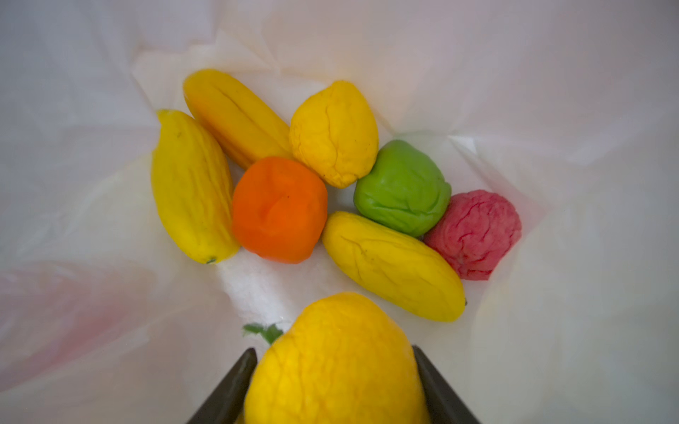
- the round yellow fruit near (330, 378) distance from lens: 6.5 cm
- camera-to-spot at pixel (245, 364) distance: 8.2 cm
- the spot at pixel (365, 134) depth (from camera): 17.3 cm
- the spot at pixel (554, 398) depth: 18.9 cm
- measured depth of the spot at pixel (214, 127): 19.6 cm
- the spot at pixel (252, 257) distance from viewpoint: 20.3 cm
